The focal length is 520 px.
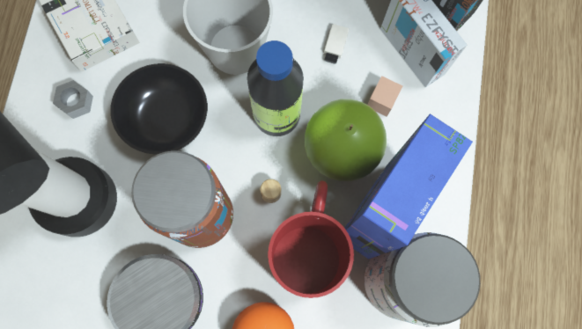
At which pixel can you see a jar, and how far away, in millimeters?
(424, 281), 397 millimeters

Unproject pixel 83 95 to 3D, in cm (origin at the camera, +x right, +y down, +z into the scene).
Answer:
(-21.5, -7.1, 54.7)

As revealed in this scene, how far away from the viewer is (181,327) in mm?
477

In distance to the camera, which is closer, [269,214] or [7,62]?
[269,214]

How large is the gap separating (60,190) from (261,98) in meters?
0.187

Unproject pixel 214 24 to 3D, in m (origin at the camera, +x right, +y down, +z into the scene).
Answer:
(-0.082, -0.151, 0.567)

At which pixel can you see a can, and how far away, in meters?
(154, 300), 0.482 meters

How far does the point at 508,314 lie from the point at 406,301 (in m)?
1.009

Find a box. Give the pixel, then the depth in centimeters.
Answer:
(422, 33), 51.4 centimeters

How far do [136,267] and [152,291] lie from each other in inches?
1.08

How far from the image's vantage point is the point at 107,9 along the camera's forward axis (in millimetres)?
558

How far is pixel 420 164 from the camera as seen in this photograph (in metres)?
0.375

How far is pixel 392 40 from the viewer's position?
0.579 m

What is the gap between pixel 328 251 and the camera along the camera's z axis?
526mm

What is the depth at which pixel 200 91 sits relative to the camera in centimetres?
54.0

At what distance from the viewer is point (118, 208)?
0.537m

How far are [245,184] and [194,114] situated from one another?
0.301 feet

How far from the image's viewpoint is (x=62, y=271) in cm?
52.1

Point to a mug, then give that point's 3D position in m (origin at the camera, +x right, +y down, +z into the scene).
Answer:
(311, 251), at (0.021, 0.089, 0.525)
